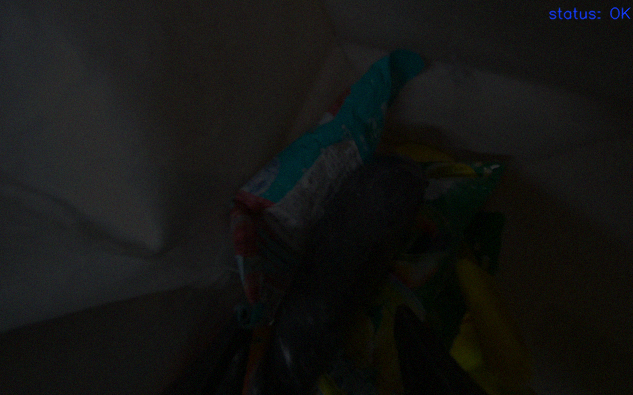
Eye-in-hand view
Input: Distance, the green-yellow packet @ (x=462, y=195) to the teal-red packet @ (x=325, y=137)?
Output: ~70 mm
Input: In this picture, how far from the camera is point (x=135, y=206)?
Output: ~64 mm
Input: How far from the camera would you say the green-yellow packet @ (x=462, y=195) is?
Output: ~106 mm
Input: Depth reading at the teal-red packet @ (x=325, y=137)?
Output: ~98 mm
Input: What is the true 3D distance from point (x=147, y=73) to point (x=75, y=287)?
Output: ~67 mm
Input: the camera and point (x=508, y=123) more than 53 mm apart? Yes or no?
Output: Yes
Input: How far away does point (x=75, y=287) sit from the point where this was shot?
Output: ~69 mm
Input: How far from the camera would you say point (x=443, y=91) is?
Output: ~103 mm
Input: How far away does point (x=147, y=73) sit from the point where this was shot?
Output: ~53 mm
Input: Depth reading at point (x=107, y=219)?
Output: ~63 mm
